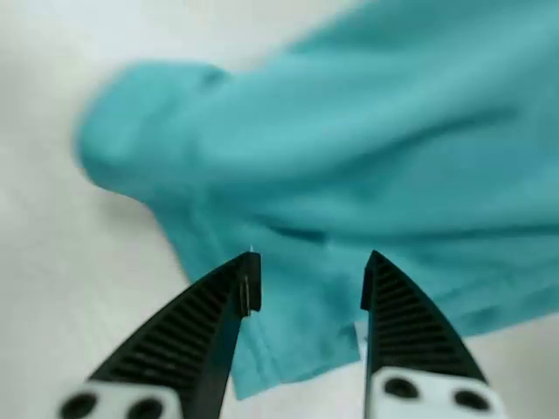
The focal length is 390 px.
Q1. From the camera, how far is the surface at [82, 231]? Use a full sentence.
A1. In camera coordinates, the surface at [82, 231] has a depth of 0.176 meters.

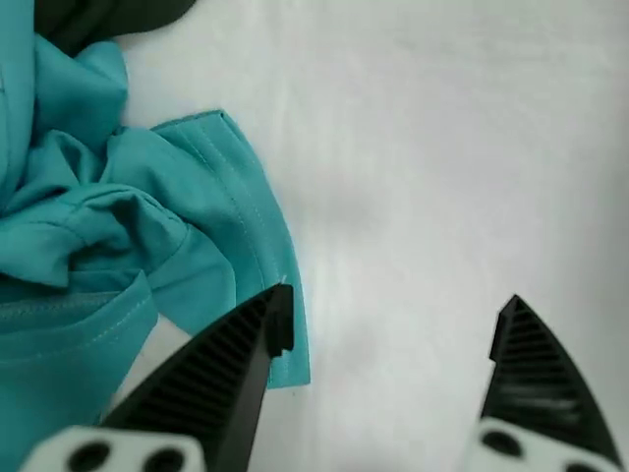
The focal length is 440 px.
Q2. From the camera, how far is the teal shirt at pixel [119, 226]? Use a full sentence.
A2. In camera coordinates, the teal shirt at pixel [119, 226] has a depth of 0.152 meters.

